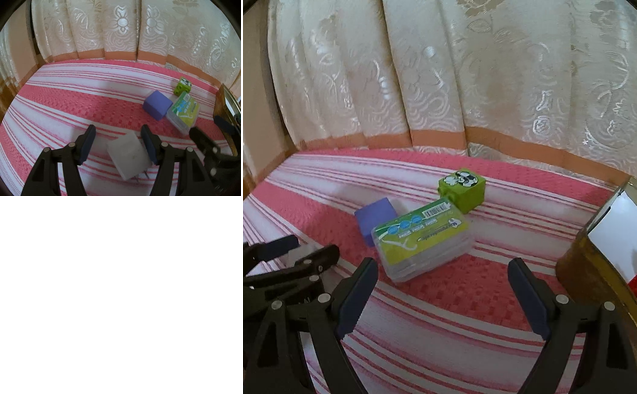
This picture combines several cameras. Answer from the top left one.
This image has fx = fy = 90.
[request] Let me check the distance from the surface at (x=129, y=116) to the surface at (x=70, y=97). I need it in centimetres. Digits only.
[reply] 11.8
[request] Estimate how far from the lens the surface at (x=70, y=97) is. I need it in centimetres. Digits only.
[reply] 16.4
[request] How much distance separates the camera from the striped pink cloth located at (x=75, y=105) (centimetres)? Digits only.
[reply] 15.3
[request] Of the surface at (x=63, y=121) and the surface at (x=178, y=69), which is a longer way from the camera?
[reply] surface at (x=178, y=69)
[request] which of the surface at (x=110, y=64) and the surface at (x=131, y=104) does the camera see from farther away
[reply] surface at (x=110, y=64)
